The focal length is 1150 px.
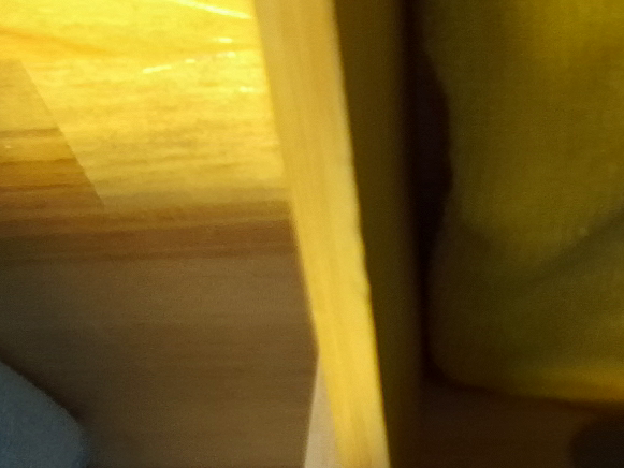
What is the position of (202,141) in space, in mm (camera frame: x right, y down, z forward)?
(-21, -18, 225)

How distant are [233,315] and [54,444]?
70 mm

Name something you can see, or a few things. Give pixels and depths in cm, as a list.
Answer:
- yellow towel [621, 128]: 14.8 cm
- open drawer [335, 158]: 10.1 cm

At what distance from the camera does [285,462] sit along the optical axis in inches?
13.88

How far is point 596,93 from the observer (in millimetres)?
145

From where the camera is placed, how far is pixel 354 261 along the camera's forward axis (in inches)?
4.40

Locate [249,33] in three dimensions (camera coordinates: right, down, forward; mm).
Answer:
(-10, -35, 198)

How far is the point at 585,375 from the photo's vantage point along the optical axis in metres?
0.188

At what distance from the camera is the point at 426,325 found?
185 millimetres

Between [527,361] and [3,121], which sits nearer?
[527,361]

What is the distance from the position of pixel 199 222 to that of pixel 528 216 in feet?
0.336

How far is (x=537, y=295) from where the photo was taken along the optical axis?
17.7 cm

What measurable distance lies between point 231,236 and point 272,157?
0.103ft

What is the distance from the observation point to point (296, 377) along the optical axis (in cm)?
30.4

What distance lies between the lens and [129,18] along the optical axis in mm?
199

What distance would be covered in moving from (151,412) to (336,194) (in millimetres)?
236

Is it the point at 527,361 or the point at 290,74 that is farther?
the point at 527,361
